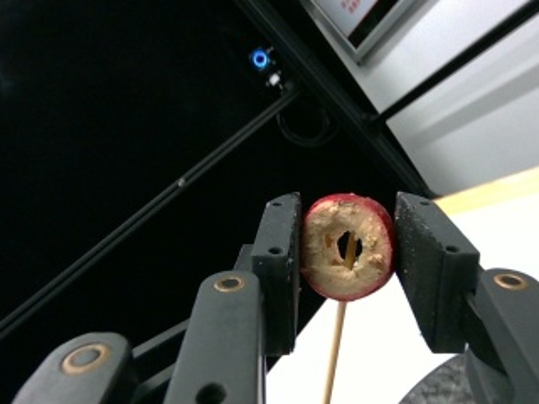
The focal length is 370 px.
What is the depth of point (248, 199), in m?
1.456
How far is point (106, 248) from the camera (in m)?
1.171
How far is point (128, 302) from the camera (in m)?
1.205
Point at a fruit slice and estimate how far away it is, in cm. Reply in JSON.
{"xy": [344, 214], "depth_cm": 8.5}
